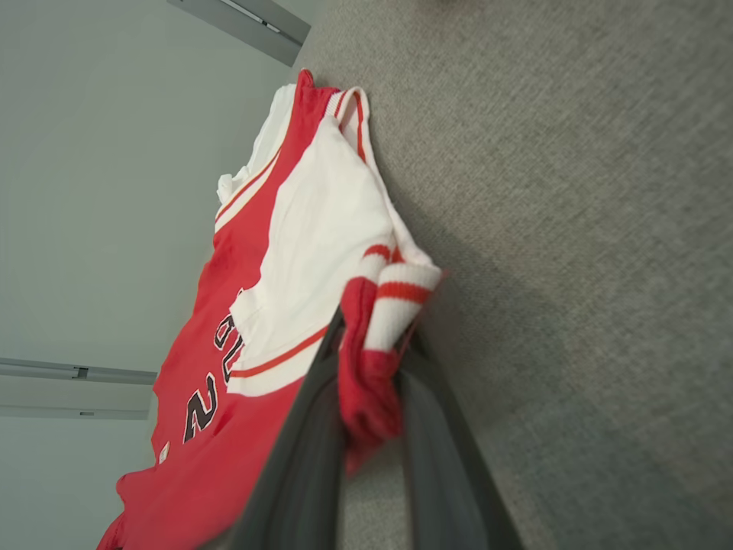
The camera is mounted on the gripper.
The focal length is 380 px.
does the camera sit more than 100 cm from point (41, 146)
No.
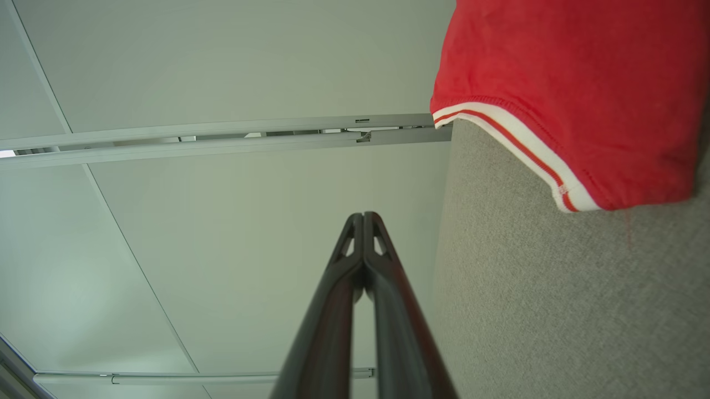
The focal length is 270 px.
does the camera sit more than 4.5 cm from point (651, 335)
Yes.
